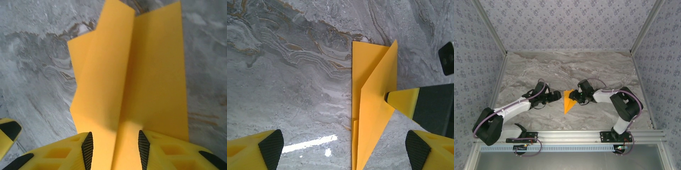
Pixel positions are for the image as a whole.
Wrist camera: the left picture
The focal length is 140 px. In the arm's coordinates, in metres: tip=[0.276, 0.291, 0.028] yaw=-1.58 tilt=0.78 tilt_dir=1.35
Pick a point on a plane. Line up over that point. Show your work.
Plane: pixel (142, 70)
Where the gripper would land: (122, 132)
Error right in the image ≈ 0.014 m
Error up in the image ≈ 0.045 m
Image right, in the arm's axes = (cos(yaw), sin(yaw)) = (cos(-1.58), sin(-1.58)) = (-0.009, -1.000)
Image up, in the arm's axes = (-sin(yaw), cos(yaw)) = (1.000, -0.009)
Move = error right × image right + error up × image up = 0.014 × (-0.009, -1.000) + 0.045 × (1.000, -0.009) = (0.045, -0.014) m
Target = tip + move = (0.276, 0.291) + (0.045, -0.014) = (0.321, 0.277) m
Distance to move = √(0.045² + (-0.014)²) = 0.047 m
Lined up to begin with (within 0.02 m)? 0.047 ≥ 0.02, so no
